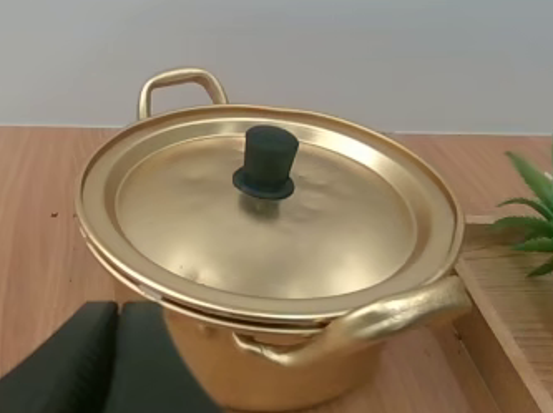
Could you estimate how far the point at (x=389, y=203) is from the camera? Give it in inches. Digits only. 11.8
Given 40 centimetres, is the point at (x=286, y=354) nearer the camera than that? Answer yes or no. Yes.
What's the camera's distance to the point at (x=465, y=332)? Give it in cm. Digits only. 33.2
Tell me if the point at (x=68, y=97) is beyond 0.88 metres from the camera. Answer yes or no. No.
